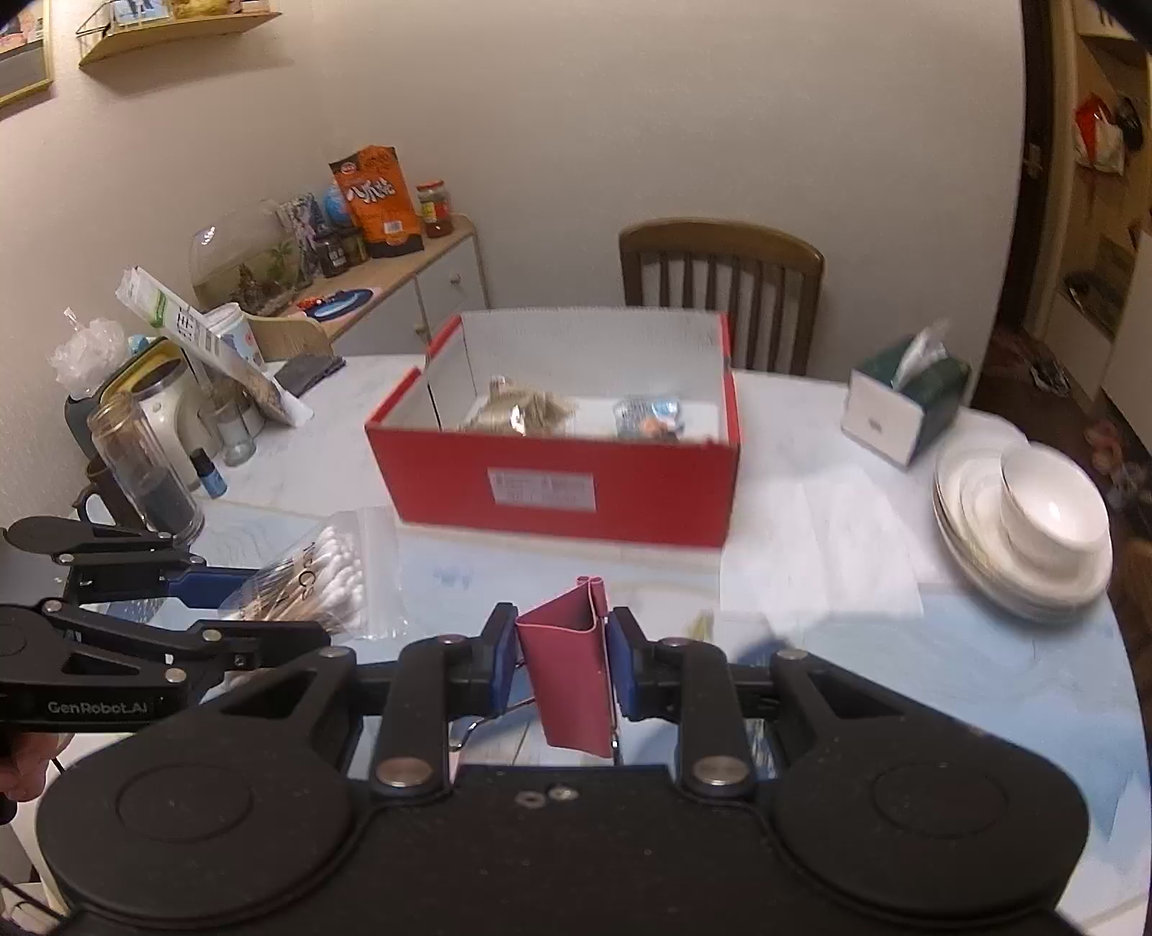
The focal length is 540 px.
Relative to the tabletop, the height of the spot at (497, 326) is 9.3 centimeters.
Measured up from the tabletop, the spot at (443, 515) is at 1.6 centimeters.
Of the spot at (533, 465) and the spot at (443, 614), the spot at (443, 614) is lower.
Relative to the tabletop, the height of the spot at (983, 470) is 4.0 centimeters.
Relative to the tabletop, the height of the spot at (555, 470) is 7.8 centimeters.
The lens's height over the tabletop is 32.3 centimeters.
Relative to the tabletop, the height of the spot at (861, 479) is 0.0 centimeters.
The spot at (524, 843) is 26.6 centimeters above the tabletop.
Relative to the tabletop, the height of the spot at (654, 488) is 6.6 centimeters.
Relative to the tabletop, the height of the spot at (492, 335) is 8.3 centimeters.
